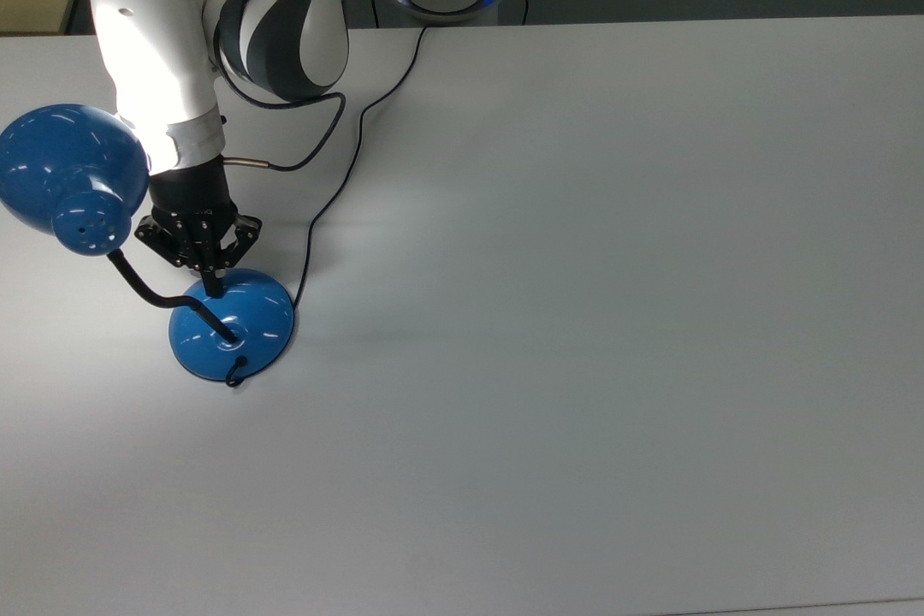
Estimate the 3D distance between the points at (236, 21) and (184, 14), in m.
0.046
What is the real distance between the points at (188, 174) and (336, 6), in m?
0.214
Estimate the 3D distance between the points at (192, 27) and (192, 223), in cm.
21.3
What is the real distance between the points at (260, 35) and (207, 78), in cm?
7.4
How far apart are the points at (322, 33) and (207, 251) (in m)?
0.273
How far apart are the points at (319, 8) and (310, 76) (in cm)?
5.8
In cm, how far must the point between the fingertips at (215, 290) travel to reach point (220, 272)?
3.5
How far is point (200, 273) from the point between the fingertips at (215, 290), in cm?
3.6
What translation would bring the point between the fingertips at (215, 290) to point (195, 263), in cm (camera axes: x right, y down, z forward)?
-0.5, -2.8, -4.2
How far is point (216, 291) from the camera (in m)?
0.853
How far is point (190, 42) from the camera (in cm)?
65.7
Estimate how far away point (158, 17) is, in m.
0.626
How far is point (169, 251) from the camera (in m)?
0.811
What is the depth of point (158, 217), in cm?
78.3
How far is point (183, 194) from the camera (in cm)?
73.8
